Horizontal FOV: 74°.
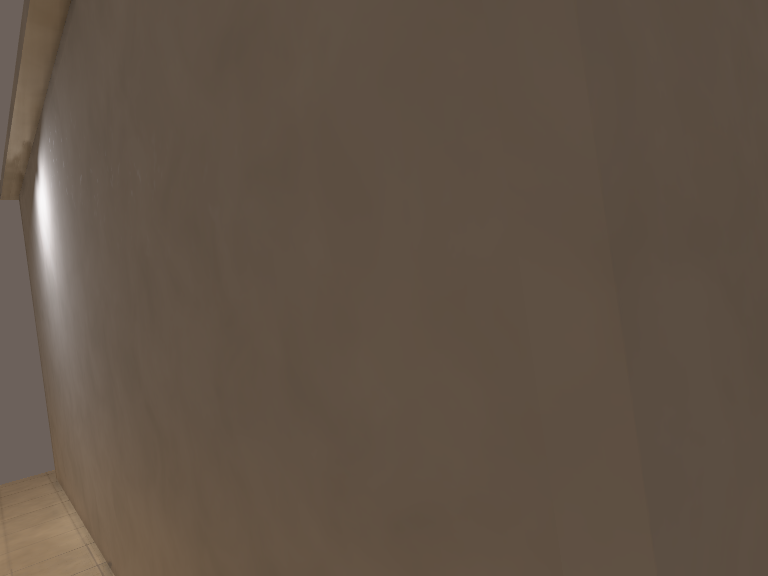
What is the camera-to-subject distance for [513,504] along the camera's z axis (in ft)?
2.033

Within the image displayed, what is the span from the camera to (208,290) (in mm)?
1341

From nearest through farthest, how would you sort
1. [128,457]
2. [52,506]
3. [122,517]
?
[128,457]
[122,517]
[52,506]

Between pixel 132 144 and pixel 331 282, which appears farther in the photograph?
pixel 132 144

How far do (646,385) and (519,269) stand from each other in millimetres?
176

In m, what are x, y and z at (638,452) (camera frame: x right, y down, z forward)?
(0.247, 0.160, 0.493)

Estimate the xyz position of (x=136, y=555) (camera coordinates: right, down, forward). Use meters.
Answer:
(-1.191, 1.288, 2.442)

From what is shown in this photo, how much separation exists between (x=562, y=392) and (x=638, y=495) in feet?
0.389

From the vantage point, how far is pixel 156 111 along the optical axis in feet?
4.993

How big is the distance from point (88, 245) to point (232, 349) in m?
1.775

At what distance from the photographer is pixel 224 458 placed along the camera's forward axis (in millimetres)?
1378

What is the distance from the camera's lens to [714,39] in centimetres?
74.2

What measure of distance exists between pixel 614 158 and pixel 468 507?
1.549ft

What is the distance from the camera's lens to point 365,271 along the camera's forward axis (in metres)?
0.802

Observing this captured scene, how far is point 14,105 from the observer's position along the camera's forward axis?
3.236 metres

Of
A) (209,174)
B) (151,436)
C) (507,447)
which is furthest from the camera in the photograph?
(151,436)

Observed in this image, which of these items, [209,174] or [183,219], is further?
[183,219]

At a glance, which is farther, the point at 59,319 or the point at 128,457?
the point at 59,319

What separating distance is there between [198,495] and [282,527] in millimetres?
585

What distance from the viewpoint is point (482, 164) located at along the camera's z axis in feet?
1.979

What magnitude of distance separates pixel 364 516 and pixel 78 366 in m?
3.075

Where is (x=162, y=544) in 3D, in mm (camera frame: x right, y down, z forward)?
(-881, 1020, 2018)

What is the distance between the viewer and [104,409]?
8.870 feet
